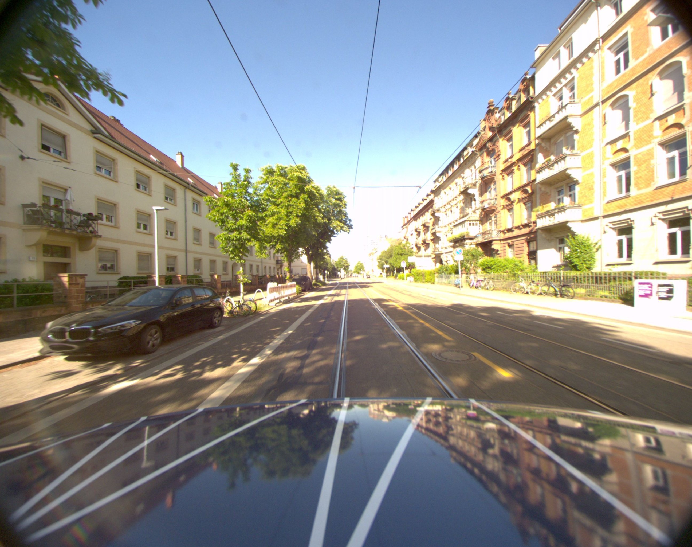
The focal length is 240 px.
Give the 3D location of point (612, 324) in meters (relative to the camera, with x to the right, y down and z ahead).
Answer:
(7.92, 1.45, 7.25)

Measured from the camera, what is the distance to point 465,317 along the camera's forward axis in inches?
338

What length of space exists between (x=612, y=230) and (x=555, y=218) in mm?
3332

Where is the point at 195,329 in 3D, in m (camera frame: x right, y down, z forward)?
(-4.54, 1.58, 7.26)

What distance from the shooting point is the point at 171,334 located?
596 cm

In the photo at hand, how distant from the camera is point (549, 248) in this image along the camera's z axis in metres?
20.3

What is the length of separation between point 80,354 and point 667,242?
79.3ft

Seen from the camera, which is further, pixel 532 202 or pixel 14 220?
pixel 532 202

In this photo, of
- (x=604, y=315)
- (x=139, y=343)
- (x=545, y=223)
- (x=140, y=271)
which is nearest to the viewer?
(x=139, y=343)

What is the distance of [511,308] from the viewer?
10.7 meters

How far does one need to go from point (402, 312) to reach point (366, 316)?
1612mm

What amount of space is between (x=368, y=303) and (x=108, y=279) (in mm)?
16372

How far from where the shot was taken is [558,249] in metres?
19.7

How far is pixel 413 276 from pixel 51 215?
128ft

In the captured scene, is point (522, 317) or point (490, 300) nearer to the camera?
point (522, 317)

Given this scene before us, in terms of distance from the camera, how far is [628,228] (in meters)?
16.1

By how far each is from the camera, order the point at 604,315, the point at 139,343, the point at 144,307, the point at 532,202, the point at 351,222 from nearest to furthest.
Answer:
the point at 139,343 → the point at 144,307 → the point at 604,315 → the point at 532,202 → the point at 351,222

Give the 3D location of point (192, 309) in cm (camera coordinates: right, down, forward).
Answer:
(-430, 94, 676)

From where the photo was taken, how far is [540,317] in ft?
27.8

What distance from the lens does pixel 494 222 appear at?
2828cm

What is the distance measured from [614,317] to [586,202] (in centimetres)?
1393

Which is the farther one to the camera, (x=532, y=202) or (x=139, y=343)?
(x=532, y=202)

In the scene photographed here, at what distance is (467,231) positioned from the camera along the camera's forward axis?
30.1 meters
